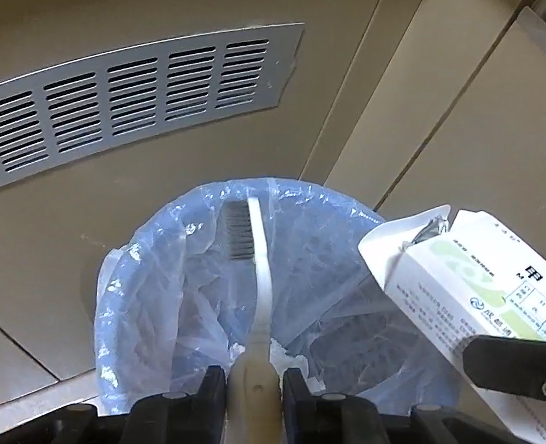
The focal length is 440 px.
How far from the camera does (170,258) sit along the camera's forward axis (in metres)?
0.292

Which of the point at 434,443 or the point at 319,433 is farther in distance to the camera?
the point at 319,433

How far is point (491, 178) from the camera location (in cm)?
29.9

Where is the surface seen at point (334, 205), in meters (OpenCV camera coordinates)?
(0.046, -0.013, 0.326)

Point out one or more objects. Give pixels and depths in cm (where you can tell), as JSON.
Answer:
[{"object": "grey vent grille", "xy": [127, 98], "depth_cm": 25.1}, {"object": "white toothbrush", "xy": [259, 275]}, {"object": "round trash bin", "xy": [144, 310], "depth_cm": 28.3}, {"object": "box", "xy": [471, 286], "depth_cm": 15.4}]

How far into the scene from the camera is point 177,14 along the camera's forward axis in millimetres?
217

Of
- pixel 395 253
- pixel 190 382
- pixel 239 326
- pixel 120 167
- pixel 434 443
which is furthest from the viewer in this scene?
pixel 239 326

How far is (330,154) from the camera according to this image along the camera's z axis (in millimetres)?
448

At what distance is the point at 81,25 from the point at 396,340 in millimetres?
296

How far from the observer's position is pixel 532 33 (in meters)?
0.226

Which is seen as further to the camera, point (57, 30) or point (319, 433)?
point (57, 30)

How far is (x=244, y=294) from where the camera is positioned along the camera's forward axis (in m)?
0.389

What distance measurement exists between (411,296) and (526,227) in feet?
0.572

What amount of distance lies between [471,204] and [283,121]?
0.165 meters

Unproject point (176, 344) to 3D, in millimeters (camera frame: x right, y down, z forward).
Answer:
(-82, 103, 357)

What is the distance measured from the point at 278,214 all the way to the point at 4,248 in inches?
8.59

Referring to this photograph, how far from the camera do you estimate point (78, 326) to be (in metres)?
0.498

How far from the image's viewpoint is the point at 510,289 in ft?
0.513
